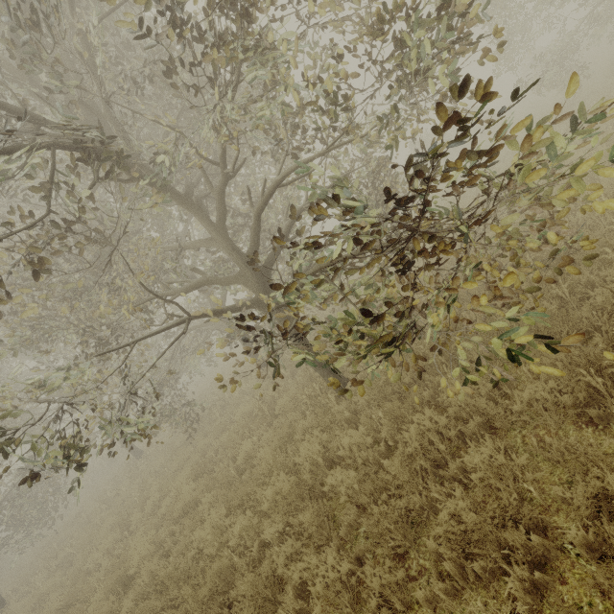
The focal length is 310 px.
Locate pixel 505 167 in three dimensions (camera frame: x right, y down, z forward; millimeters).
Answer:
(7940, -5595, 12305)

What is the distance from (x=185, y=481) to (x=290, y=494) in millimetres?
5303

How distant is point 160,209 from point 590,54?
27841 mm

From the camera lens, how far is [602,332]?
3801 millimetres

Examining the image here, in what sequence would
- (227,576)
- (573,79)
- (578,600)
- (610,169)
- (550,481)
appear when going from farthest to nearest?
(227,576)
(550,481)
(578,600)
(610,169)
(573,79)

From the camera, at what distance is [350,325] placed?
3.52 m

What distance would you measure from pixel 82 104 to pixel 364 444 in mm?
7558

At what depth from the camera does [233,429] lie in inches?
358

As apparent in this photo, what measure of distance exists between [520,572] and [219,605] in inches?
165

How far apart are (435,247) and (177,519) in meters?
9.05

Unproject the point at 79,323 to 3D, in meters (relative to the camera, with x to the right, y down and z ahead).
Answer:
(-4.67, 0.34, 6.29)

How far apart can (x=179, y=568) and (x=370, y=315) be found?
663cm

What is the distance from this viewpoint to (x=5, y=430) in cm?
338

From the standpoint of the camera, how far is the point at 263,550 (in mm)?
4988

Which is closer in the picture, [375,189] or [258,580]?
[258,580]

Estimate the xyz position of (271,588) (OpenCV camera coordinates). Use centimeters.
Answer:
(-46, 369, 402)

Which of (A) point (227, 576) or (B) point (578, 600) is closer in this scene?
(B) point (578, 600)

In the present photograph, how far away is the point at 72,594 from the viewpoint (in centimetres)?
784

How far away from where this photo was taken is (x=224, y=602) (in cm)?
444

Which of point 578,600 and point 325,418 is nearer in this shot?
point 578,600

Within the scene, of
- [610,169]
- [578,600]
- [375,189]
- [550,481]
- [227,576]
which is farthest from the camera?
[375,189]

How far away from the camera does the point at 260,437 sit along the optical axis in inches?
331

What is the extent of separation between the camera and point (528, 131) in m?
2.28
